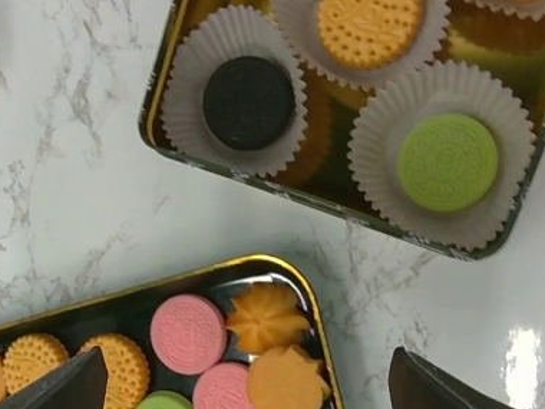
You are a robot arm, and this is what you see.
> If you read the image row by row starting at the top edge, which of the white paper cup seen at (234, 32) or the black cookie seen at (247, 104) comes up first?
the white paper cup
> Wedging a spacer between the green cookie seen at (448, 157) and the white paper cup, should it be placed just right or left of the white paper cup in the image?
right
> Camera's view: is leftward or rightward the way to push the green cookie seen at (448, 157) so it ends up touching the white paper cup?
leftward
